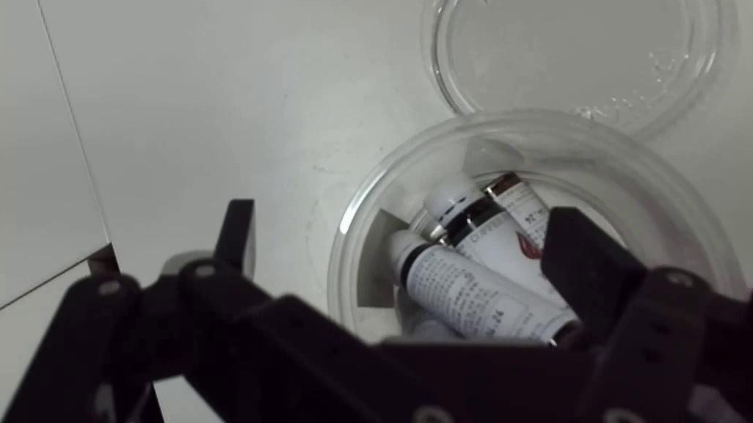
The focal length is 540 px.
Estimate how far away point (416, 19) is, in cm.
27.5
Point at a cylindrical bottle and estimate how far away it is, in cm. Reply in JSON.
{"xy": [483, 304], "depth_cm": 17.8}
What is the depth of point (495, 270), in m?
0.192
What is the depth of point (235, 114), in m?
0.306
